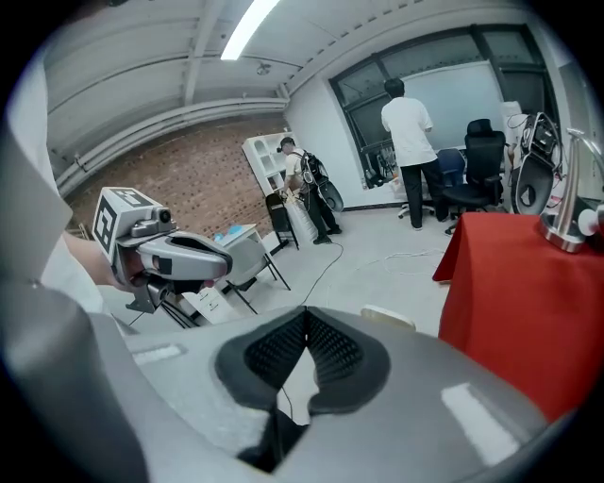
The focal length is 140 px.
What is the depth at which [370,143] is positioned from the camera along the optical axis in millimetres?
2189

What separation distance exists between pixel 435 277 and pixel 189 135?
2.967 metres

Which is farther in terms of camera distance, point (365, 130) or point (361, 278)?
point (365, 130)

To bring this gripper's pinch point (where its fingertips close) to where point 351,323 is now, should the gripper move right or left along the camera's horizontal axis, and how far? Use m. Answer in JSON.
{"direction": "right", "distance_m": 0.036}

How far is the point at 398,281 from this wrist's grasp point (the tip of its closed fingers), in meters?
1.266

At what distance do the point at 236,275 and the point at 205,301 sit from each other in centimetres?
73.6

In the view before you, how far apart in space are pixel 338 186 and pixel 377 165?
2.811 feet

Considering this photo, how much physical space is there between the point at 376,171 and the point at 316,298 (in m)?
2.495

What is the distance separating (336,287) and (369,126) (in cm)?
264.0

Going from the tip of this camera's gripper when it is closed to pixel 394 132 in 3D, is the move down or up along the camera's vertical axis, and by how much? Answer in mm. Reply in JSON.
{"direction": "up", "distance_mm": 1128}

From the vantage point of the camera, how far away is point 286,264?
2.055 m

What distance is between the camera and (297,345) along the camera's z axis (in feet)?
0.296

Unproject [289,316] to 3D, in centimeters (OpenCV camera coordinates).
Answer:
(-1.1, 5.4, 9.0)

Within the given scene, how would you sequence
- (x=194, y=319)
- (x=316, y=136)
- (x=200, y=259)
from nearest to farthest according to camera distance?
(x=200, y=259) → (x=194, y=319) → (x=316, y=136)

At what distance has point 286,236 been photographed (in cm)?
246.3

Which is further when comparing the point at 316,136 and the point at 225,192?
the point at 316,136

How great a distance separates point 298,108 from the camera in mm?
2191

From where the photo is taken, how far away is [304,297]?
1.355m

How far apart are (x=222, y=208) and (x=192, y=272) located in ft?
7.188

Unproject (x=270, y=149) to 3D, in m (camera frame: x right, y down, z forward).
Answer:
(-0.585, -1.450, 2.109)

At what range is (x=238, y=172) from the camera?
2049 mm

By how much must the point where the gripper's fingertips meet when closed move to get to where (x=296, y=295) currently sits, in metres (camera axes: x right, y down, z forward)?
(-0.086, 0.557, 1.309)

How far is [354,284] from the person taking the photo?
1243 millimetres

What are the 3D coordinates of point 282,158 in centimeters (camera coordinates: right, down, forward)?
(-40.2, -137.7, 228.0)

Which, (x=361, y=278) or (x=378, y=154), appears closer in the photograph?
(x=361, y=278)

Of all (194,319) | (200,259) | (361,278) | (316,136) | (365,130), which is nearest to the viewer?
(200,259)

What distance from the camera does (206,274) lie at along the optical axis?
0.438ft
